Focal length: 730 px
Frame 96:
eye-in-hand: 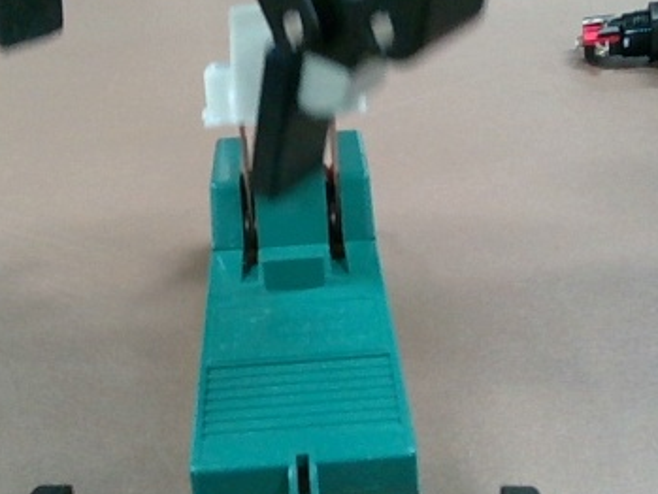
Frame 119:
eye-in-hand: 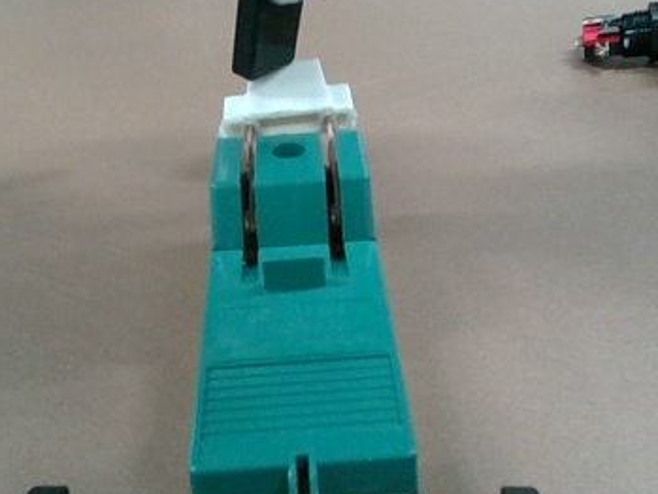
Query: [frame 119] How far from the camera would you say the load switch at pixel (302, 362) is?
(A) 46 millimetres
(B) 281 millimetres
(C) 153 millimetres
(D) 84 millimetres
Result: (C) 153 millimetres
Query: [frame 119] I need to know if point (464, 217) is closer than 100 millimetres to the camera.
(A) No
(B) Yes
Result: (A) No
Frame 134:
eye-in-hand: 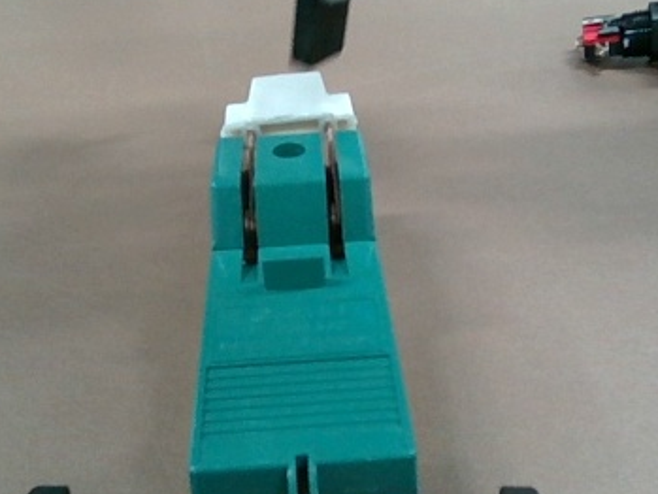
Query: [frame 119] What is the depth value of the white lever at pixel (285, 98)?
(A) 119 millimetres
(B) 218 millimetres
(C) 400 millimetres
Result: (B) 218 millimetres
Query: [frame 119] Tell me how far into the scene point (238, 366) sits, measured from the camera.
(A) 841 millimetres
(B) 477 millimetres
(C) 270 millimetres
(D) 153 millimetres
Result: (D) 153 millimetres
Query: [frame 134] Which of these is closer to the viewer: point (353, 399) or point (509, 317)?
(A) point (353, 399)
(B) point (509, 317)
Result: (A) point (353, 399)
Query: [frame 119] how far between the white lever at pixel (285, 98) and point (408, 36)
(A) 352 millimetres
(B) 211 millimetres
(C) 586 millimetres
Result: (B) 211 millimetres
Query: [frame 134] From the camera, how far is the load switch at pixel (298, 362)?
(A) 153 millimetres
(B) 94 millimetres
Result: (A) 153 millimetres
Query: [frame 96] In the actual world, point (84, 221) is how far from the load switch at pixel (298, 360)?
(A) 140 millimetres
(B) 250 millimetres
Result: (A) 140 millimetres
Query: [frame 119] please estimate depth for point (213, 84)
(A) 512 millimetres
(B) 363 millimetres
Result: (B) 363 millimetres
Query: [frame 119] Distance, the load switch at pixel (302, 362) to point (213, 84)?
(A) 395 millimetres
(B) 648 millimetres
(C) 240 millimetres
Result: (C) 240 millimetres
